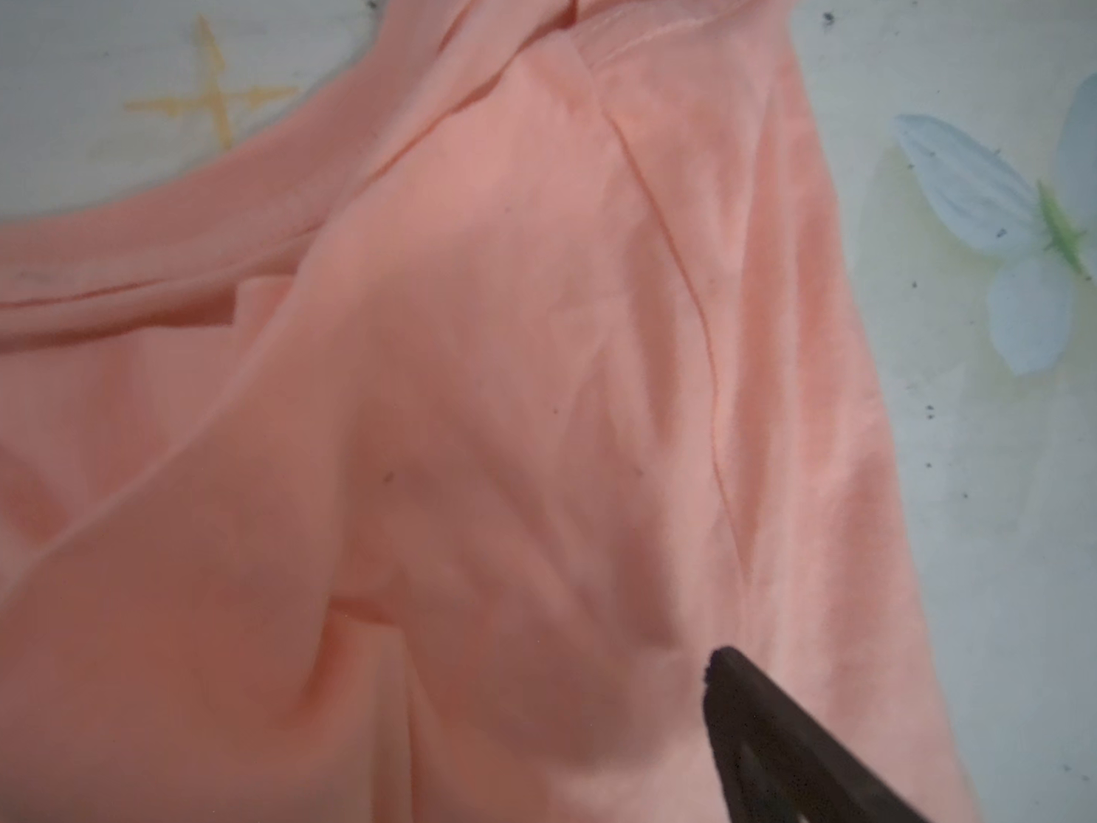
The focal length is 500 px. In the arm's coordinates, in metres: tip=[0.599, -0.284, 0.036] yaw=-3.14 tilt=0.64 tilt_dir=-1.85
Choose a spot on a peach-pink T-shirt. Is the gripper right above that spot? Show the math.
Peach-pink T-shirt: pixel (418, 551)
Spot straight below the gripper: (469, 669)
Error right in the image ≈ -0.011 m
Error up in the image ≈ 0.023 m
Image right, in the arm's axes = (cos(yaw), sin(yaw)) = (cos(-3.14), sin(-3.14)) = (-1.000, -0.002)
Image up, in the arm's axes = (-sin(yaw), cos(yaw)) = (0.002, -1.000)
Move = error right × image right + error up × image up = -0.011 × (-1.000, -0.002) + 0.023 × (0.002, -1.000) = (0.011, -0.023) m
Target = tip + move = (0.599, -0.284) + (0.011, -0.023) = (0.610, -0.307) m
Distance to move = √(0.011² + (-0.023)²) = 0.025 m
Lined up (within 0.02 m)? 0.025 ≥ 0.02, so no
